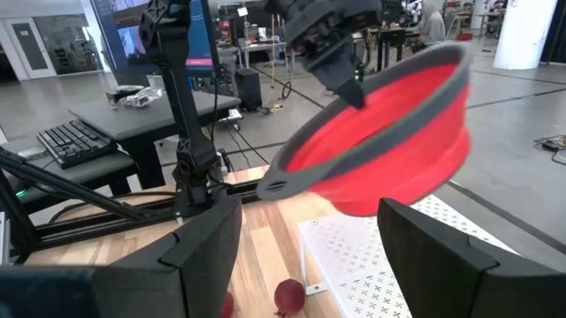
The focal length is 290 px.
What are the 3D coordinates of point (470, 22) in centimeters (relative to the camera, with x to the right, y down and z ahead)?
(383.0, -278.7, 577.0)

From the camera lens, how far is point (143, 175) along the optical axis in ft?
2.966

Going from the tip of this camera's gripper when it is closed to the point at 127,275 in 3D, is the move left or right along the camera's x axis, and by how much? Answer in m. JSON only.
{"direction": "left", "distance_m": 0.034}

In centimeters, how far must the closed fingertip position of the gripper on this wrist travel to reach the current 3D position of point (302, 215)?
55.8

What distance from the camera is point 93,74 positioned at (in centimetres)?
572.2

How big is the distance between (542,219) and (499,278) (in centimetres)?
238.5

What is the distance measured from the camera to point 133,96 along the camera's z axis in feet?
3.617

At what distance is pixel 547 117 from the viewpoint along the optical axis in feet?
10.605

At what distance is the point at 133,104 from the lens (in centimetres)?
108.5

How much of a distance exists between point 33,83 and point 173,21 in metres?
6.811

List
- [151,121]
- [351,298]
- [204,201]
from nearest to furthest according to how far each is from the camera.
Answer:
[351,298]
[204,201]
[151,121]

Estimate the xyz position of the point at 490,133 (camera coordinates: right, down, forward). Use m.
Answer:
(2.199, -0.269, 3.004)

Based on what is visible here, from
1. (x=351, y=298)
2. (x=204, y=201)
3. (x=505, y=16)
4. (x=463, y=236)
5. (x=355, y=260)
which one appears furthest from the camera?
(x=505, y=16)

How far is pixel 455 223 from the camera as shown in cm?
38.9

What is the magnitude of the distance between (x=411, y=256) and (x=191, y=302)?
0.200ft

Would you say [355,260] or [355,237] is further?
[355,237]

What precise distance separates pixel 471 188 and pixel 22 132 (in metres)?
4.794

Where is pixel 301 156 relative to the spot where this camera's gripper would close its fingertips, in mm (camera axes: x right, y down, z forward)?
(11, -21, 228)

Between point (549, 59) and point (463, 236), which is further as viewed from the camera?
point (549, 59)

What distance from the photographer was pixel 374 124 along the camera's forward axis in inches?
14.02

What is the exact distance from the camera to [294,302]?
1.360ft

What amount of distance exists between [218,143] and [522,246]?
9.253ft

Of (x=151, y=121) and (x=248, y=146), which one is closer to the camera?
(x=151, y=121)

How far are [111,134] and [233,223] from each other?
903 mm

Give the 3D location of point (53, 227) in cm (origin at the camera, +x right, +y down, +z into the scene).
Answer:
(-52.5, 15.6, 64.8)

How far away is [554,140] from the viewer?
2714 mm

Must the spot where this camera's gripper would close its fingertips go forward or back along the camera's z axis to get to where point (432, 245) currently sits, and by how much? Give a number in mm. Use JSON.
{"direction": "back", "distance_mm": 36}
